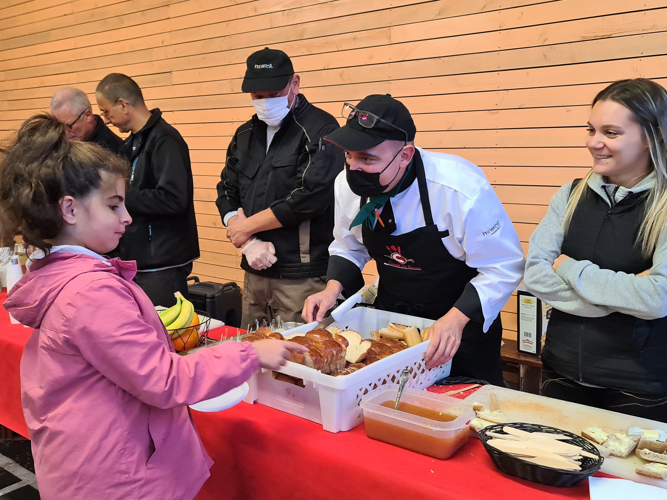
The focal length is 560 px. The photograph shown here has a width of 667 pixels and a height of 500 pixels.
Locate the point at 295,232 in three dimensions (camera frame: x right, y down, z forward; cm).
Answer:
(-21, -10, 313)

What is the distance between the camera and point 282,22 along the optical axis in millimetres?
4850

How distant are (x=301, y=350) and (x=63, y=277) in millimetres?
627

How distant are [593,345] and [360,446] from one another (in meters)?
0.94

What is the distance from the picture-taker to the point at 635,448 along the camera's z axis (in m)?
1.40

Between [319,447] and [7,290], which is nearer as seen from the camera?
[319,447]

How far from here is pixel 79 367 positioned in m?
1.36

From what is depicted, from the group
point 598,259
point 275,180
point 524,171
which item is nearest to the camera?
point 598,259

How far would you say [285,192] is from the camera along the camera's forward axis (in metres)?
3.13

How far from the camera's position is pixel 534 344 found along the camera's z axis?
3.53 m

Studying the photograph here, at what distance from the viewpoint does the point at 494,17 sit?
3.67m

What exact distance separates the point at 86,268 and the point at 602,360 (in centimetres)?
164

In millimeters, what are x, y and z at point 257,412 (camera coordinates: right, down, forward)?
(-236, 505, 1736)

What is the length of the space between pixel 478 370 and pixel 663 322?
675 millimetres

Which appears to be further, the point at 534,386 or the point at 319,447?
the point at 534,386

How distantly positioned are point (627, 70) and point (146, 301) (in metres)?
3.07

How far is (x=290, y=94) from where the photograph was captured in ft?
10.2

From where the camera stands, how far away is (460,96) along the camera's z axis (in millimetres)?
3914

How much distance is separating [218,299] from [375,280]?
81.1 inches

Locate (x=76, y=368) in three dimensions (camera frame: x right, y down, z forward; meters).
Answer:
(-0.62, 0.29, 1.36)

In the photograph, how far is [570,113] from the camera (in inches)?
136

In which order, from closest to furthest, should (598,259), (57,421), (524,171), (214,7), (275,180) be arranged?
(57,421) → (598,259) → (275,180) → (524,171) → (214,7)

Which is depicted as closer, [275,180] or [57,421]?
[57,421]
